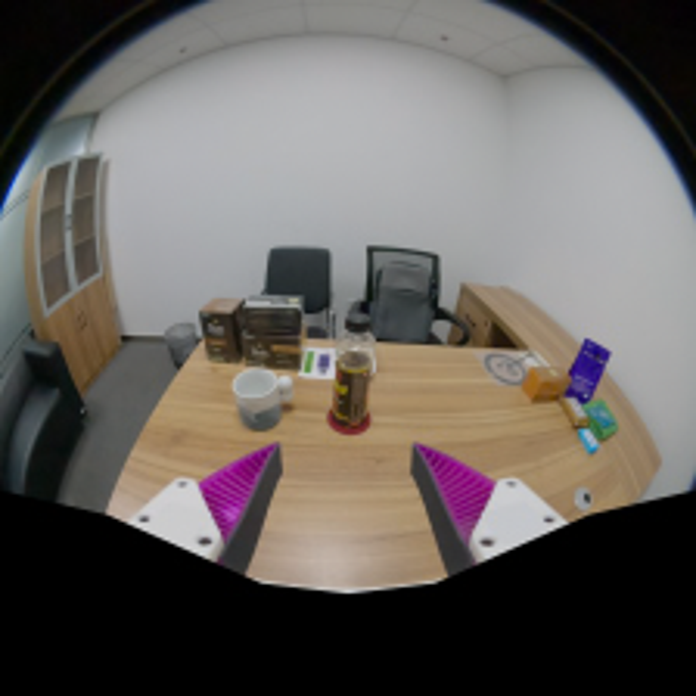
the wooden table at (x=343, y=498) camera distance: 39 cm.
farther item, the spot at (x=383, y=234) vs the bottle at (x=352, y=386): The spot at (x=383, y=234).
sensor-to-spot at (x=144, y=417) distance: 133 cm.
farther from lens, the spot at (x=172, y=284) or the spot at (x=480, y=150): The spot at (x=172, y=284).
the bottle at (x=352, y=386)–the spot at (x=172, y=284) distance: 200 cm.
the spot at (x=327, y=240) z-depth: 170 cm.
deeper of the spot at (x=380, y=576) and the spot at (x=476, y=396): The spot at (x=476, y=396).
